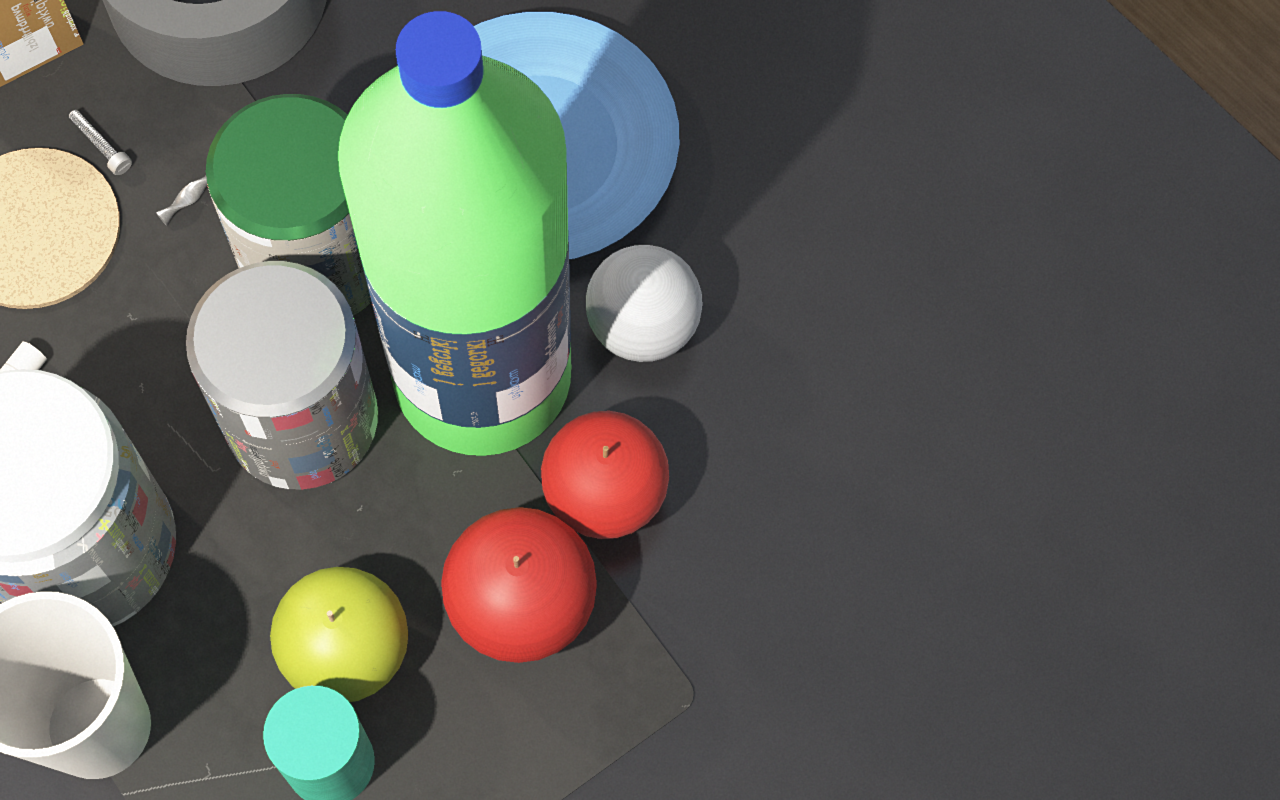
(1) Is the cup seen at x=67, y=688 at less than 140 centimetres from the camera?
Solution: yes
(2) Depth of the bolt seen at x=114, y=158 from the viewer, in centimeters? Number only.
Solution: 103.4
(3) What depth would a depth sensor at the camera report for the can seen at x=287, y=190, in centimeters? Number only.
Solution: 92.1
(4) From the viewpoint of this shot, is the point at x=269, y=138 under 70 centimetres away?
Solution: no
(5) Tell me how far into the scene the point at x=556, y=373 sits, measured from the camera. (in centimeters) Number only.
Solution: 95.1
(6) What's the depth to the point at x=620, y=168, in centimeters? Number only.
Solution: 104.6
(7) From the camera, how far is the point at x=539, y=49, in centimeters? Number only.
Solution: 106.4
